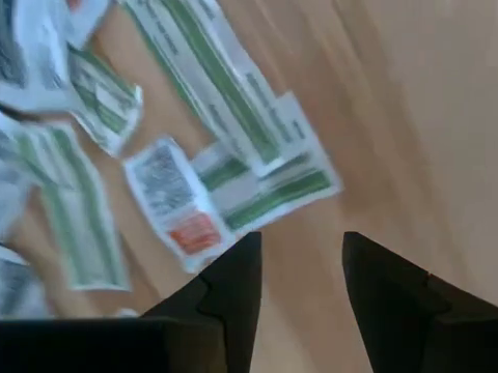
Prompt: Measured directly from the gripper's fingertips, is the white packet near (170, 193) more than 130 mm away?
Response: Nope.

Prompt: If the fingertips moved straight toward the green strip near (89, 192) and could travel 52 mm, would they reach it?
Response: Nope.

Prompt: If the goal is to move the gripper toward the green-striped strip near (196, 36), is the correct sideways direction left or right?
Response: Left.

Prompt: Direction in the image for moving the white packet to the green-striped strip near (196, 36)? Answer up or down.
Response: Up.

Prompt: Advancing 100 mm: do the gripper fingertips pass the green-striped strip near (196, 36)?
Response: Yep.

